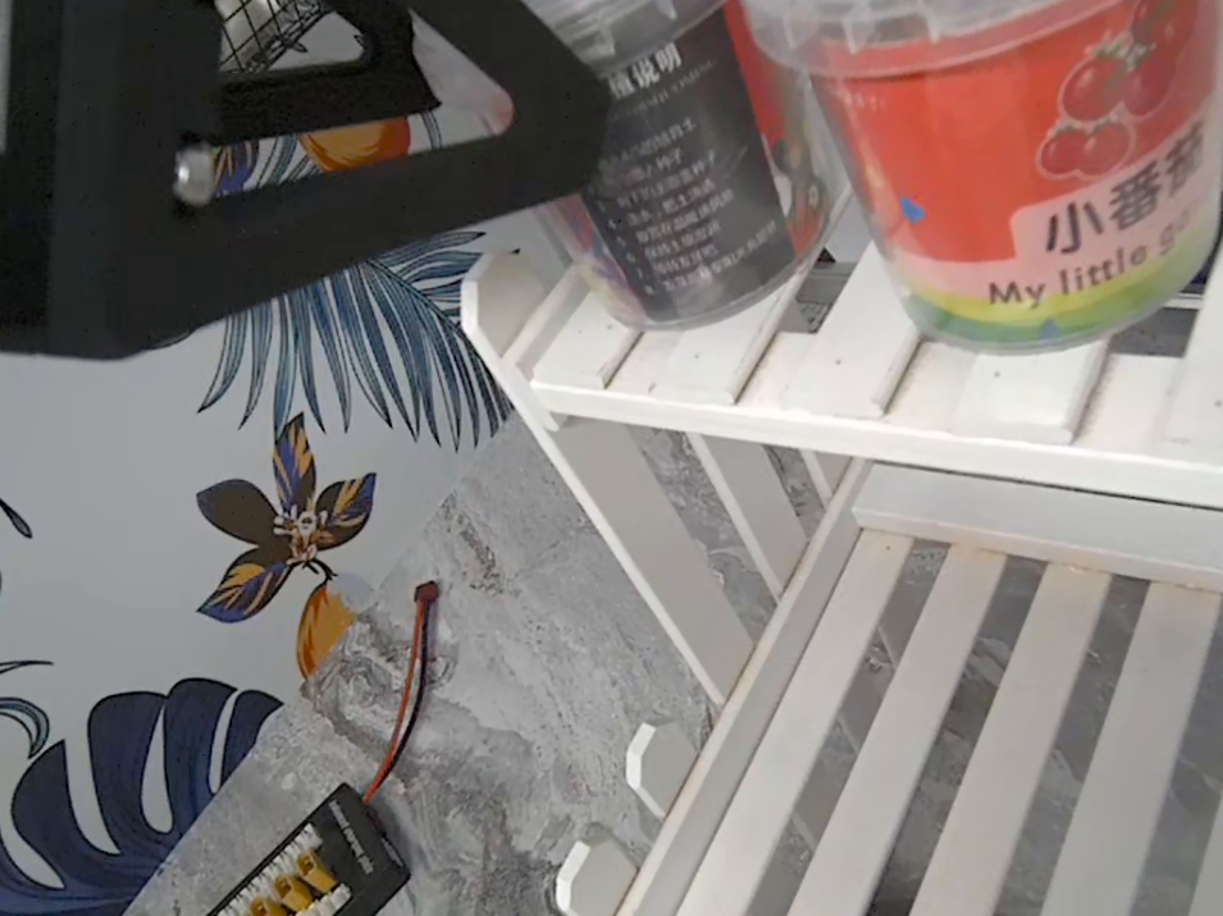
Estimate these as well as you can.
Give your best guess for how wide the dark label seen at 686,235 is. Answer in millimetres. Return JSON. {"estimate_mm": 35}
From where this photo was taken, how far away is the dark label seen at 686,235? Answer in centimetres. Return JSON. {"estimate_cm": 18.9}
